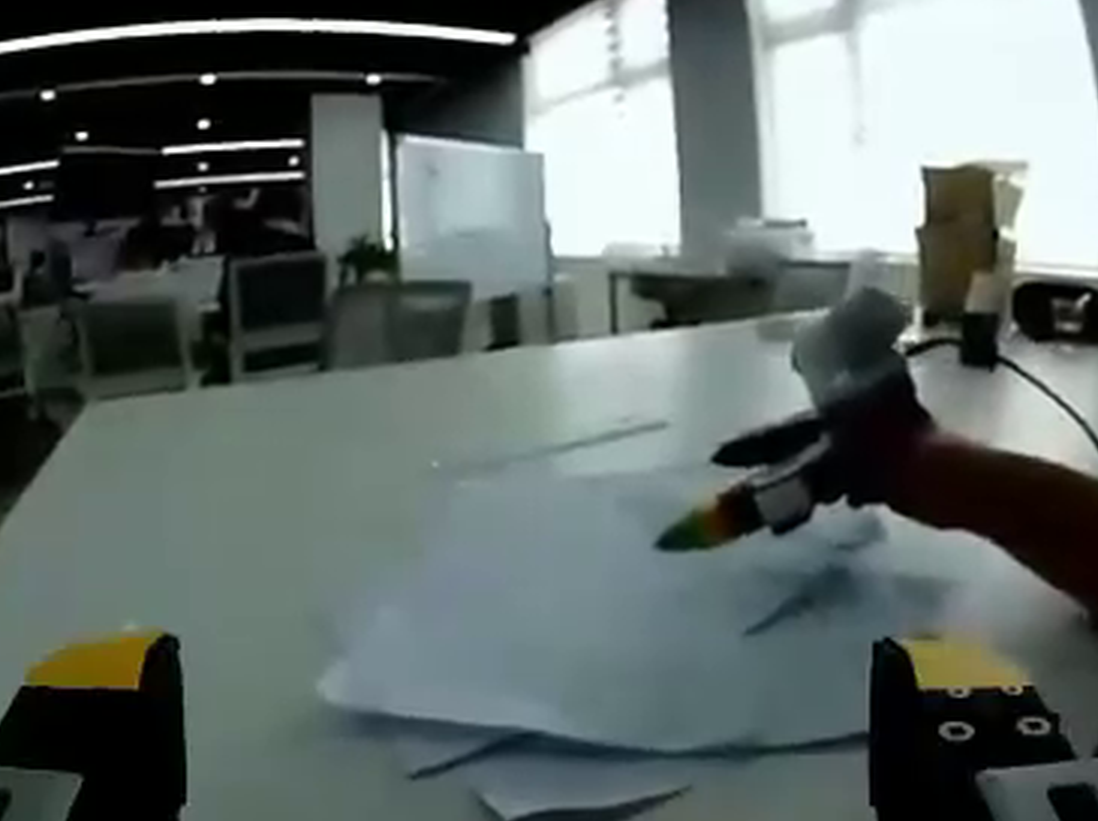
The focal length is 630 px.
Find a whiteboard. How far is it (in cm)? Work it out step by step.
Position in the image: (473, 227)
Opposite edges: (472, 142), (472, 281)
Size in pixels = 281 - 142 = 139 px
Actual size ~ 52.7 cm
Depth = focal length * actual size / size in pixels = 630 * 52.7 / 139 = 238.9 cm
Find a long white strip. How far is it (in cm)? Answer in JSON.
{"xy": [194, 25], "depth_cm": 327.5}
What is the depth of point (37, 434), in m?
2.802
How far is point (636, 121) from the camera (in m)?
3.811
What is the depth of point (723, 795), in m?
0.202
